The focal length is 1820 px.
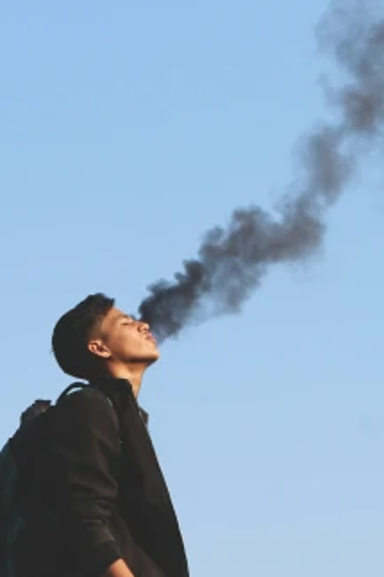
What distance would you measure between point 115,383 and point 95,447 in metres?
0.38

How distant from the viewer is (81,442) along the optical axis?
6.56 m

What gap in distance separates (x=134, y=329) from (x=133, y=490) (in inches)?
26.7

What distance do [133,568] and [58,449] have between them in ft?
1.69

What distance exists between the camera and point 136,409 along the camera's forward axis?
22.4 ft

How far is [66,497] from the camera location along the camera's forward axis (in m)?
6.48

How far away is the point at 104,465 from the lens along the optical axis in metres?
6.55

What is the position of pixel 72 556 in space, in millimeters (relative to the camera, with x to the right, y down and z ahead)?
(-432, 969, 6536)

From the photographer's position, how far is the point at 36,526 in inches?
261

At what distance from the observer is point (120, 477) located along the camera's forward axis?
6659mm

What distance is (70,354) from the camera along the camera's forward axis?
701 centimetres

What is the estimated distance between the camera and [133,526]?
21.9 feet

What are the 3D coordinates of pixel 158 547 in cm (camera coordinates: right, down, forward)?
(-12, 95, 667)

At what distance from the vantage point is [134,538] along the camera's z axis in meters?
6.66

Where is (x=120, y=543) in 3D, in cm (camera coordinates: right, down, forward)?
(-26, 93, 660)

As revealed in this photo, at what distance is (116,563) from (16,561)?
48 cm
